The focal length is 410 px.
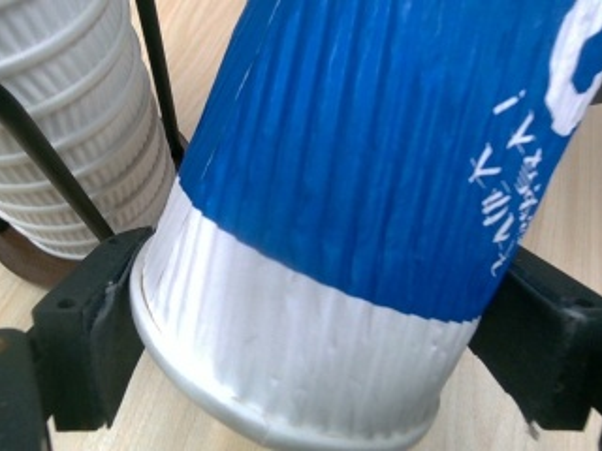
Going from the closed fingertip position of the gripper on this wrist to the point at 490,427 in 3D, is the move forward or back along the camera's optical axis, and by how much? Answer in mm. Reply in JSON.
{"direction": "forward", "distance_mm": 66}

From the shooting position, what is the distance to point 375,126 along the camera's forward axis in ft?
0.158

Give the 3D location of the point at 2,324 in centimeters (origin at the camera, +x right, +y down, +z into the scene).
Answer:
(-13.3, 4.4, 17.0)

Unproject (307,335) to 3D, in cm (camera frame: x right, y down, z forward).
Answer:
(0.1, 1.5, 5.8)

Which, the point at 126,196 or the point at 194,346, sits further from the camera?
the point at 126,196

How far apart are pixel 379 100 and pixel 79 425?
69mm

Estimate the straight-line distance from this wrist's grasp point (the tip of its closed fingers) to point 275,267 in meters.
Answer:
0.058

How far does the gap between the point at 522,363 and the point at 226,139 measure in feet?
0.193

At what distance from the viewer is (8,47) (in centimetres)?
8.6

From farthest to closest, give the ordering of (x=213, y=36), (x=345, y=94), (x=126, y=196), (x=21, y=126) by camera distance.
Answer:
(x=213, y=36) → (x=126, y=196) → (x=21, y=126) → (x=345, y=94)

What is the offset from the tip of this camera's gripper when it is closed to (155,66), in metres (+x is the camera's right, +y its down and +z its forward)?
(-0.057, -0.071, 0.043)

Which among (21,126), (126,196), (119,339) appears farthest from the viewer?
(126,196)

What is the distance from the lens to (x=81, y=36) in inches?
3.93

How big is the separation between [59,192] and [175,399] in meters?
0.099

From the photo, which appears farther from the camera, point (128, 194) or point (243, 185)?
point (128, 194)

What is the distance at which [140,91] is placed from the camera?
0.138 m

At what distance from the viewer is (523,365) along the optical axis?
0.225 ft

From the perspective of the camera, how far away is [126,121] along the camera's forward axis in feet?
0.433

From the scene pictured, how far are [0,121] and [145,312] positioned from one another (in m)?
0.063

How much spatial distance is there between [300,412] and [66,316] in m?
0.038

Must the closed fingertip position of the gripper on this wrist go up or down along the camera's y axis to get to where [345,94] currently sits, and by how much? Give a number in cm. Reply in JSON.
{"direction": "up", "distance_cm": 2.3}

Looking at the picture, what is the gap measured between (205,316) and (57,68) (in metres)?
0.081

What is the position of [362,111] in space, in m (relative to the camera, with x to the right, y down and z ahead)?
(0.007, -0.013, 0.048)

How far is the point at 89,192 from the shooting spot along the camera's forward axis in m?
0.137

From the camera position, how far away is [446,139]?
4.8 cm

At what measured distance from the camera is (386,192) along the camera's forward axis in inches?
1.99

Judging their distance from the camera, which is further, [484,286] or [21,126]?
[21,126]
